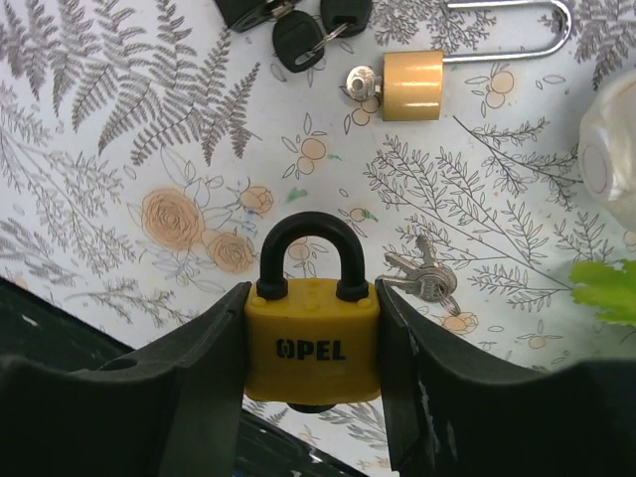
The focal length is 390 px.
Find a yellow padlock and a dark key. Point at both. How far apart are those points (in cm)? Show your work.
Yellow padlock: at (312, 327), depth ≈ 11.7 cm
Dark key: at (296, 35), depth ≈ 16.8 cm
Offset in the image plane ≈ 11.6 cm
Depth offset = 16.8 − 11.7 = 5.1 cm
Straight-line distance = √(offset in the image plane² + depth offset²) = √(11.6² + 5.1²) = 12.7 cm
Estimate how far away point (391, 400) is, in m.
0.110
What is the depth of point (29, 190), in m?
0.243
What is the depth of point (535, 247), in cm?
20.7
